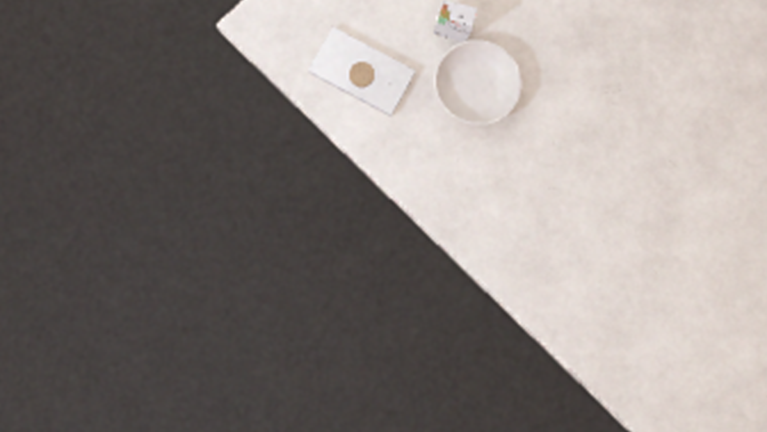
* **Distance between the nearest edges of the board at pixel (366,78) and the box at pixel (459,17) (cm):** 6.1 cm
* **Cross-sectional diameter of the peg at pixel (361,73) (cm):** 3.4 cm
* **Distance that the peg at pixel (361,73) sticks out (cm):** 0.7 cm
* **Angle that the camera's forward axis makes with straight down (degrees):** 7 degrees
